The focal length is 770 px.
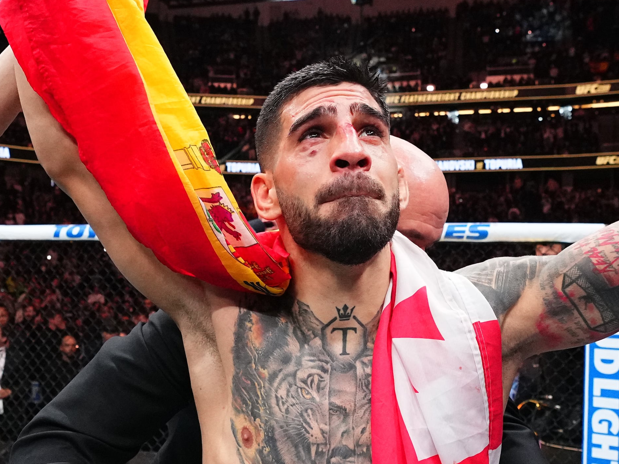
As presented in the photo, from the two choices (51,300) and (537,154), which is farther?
(537,154)

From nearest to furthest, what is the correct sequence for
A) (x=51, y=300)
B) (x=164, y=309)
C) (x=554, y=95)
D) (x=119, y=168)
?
(x=119, y=168), (x=164, y=309), (x=51, y=300), (x=554, y=95)

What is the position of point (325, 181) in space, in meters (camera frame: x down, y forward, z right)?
(-0.08, 1.19, 0.03)

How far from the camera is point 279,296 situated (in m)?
1.21

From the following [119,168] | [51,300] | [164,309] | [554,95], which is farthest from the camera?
[554,95]

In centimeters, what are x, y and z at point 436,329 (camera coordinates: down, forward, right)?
(15, 116, 20)

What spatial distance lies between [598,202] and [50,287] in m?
12.3

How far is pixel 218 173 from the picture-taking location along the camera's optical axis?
1137 mm

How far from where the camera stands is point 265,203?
4.35ft

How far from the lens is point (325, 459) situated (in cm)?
112

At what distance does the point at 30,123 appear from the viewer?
1151 millimetres

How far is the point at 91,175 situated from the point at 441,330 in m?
0.56

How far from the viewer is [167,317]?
125cm

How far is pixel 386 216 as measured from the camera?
117cm

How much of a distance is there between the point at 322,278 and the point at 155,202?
309 millimetres

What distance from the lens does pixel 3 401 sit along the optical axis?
7091 mm

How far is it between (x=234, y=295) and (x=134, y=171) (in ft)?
0.89

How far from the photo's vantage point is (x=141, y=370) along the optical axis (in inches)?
47.9

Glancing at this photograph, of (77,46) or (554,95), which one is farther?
(554,95)

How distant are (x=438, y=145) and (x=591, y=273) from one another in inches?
720

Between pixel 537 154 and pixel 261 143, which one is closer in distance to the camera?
pixel 261 143

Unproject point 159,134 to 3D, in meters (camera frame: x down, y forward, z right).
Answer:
(-0.13, 1.06, -0.20)

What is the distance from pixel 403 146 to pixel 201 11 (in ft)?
68.2
